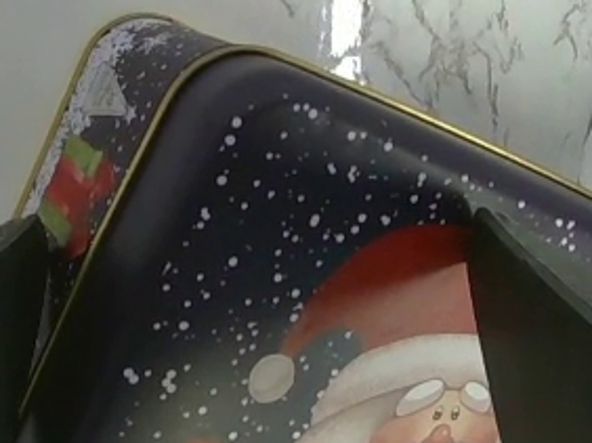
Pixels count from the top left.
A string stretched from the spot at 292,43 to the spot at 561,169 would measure 0.11 m.
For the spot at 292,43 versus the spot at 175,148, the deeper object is the spot at 292,43.
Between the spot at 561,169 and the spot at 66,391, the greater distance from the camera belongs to the spot at 561,169.
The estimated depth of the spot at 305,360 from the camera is 0.14 m.
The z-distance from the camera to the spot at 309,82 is 0.13 m.
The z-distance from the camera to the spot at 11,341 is 0.13 m.
